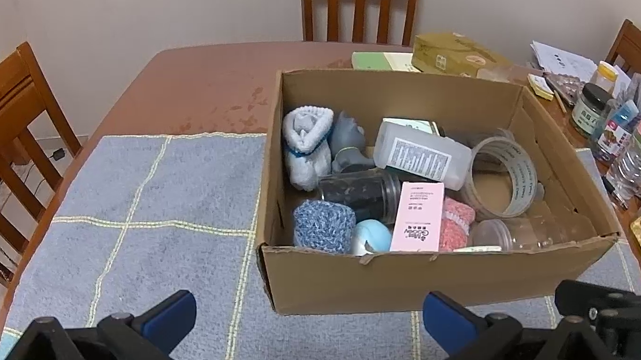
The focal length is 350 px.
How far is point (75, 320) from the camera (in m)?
0.28
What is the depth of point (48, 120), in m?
1.42
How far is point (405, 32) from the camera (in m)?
1.01
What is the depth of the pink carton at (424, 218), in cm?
28.9
